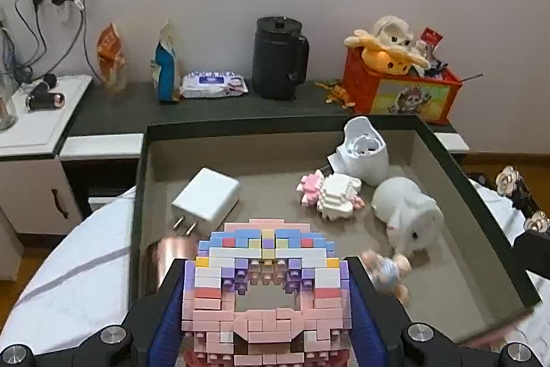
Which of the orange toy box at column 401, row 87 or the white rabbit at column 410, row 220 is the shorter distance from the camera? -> Going with the white rabbit.
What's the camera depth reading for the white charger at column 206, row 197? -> 0.29 m.
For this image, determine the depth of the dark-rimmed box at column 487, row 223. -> The depth is 0.25 m.
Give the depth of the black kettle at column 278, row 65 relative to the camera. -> The depth is 0.95 m.
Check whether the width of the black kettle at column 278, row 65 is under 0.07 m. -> no
